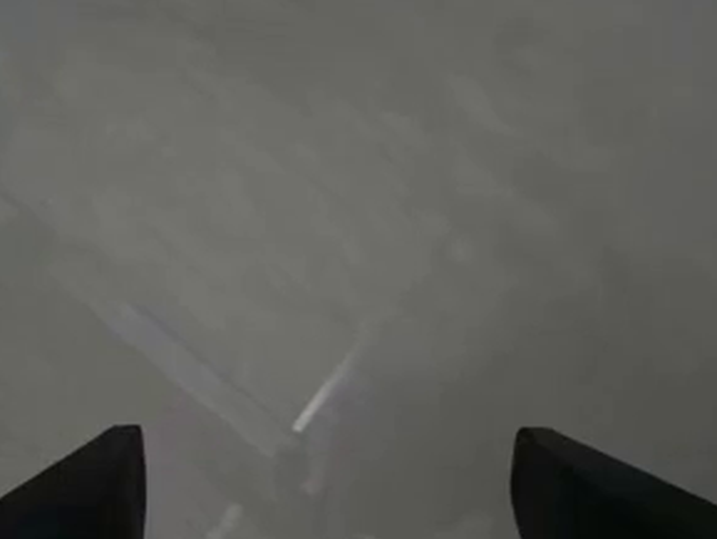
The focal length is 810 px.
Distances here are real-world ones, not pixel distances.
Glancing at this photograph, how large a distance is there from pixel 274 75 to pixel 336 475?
0.090 meters

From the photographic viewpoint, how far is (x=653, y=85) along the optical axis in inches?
6.50

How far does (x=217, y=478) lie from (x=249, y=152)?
0.074 meters

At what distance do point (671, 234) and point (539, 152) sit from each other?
1.16 inches

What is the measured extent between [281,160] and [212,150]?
0.017 m

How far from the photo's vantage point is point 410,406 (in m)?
0.169

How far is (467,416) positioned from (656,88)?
7.3cm

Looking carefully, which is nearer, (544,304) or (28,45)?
(544,304)

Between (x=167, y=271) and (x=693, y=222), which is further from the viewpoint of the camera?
(x=167, y=271)

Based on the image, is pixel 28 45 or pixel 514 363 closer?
pixel 514 363

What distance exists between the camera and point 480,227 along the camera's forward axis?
0.170 metres

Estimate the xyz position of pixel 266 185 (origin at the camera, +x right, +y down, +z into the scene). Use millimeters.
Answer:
(-21, -19, 182)

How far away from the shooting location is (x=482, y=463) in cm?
16.4

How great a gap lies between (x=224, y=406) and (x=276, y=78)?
7.5 cm

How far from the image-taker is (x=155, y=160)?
190 millimetres

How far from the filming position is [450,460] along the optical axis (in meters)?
0.165

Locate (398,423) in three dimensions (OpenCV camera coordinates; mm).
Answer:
(8, 32, 169)

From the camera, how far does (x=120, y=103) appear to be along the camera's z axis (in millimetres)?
194

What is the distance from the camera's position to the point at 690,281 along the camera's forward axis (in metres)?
0.159

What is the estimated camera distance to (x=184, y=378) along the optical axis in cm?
18.2

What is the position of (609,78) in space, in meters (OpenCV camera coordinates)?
(0.048, -0.037, 0.167)
